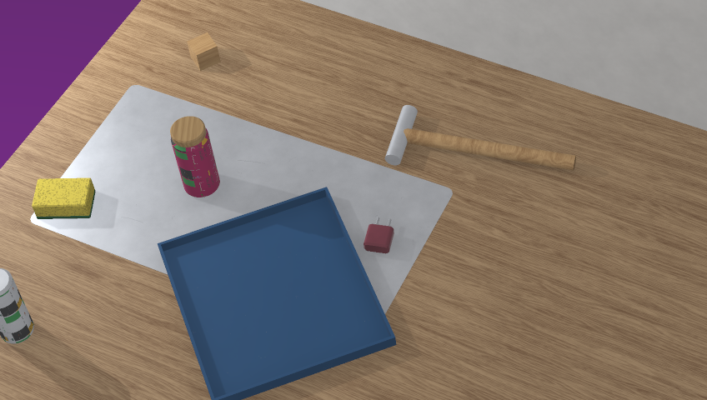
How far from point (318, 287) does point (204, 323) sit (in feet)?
0.597

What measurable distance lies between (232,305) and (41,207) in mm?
369

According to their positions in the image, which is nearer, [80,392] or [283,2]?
[80,392]

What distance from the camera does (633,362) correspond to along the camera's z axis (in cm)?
215.0

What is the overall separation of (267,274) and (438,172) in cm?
33.1

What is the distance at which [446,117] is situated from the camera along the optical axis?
2470 millimetres

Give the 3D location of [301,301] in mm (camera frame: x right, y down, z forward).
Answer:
(-80, 155, 2261)

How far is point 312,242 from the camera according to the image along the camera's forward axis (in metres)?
2.328

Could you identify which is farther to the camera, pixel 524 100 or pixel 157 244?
pixel 524 100

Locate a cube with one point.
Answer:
(203, 51)

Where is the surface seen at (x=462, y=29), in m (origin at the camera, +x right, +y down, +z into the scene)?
(0.196, -0.307, 2.655)

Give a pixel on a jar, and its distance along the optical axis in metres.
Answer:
(194, 157), 2.320 metres

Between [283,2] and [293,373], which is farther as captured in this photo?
[283,2]

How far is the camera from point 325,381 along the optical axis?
7.131 feet

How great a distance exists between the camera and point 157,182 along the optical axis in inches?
95.82

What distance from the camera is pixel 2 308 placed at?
218.2cm

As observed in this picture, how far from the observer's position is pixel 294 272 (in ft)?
7.531

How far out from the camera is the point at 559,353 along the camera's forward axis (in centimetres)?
216.9

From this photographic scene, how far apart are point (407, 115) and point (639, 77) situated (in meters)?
0.414
